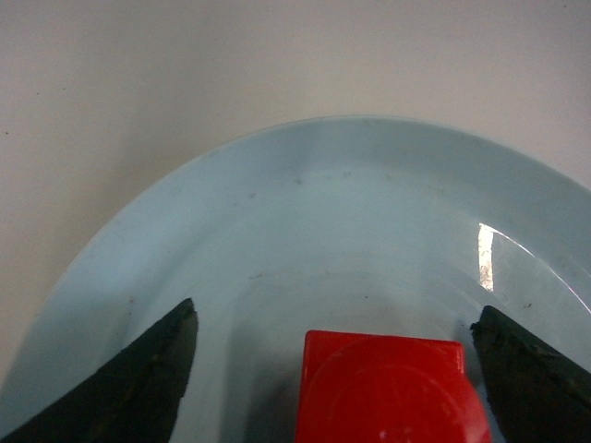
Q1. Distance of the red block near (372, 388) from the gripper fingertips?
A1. 34 mm.

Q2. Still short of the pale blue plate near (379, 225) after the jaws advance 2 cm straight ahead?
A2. Yes.

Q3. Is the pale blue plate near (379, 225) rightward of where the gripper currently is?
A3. Yes.

